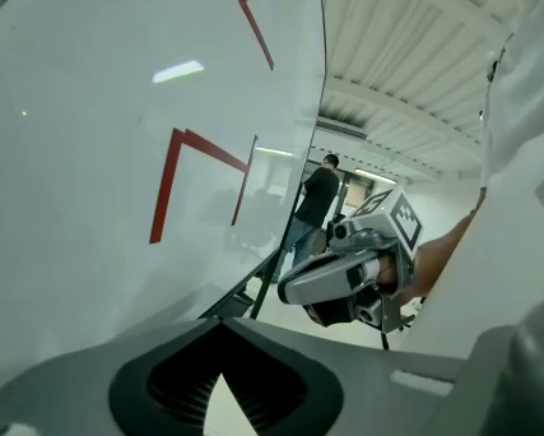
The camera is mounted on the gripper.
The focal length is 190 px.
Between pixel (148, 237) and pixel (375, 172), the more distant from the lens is pixel (375, 172).
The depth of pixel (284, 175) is 49.9 cm.
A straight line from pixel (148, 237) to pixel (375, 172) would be 555.4 cm long.
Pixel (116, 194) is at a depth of 7.8 cm.
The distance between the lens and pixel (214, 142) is 15.5 cm.
